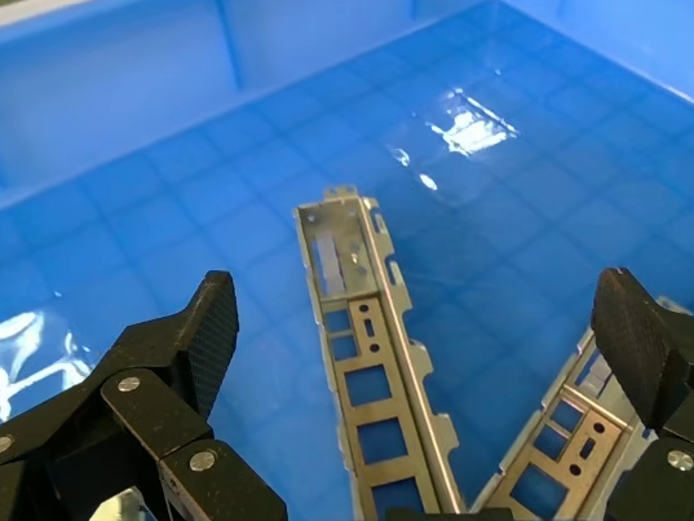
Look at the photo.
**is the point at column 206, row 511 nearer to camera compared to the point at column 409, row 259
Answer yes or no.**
yes

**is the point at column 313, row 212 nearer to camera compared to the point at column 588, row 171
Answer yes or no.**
yes

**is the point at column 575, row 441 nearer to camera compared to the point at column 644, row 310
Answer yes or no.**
no

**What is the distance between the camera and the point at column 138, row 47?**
0.260 meters

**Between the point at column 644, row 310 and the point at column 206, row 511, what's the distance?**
0.105 meters

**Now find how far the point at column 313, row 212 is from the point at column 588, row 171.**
0.140 meters

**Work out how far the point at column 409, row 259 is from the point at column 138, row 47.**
0.156 meters

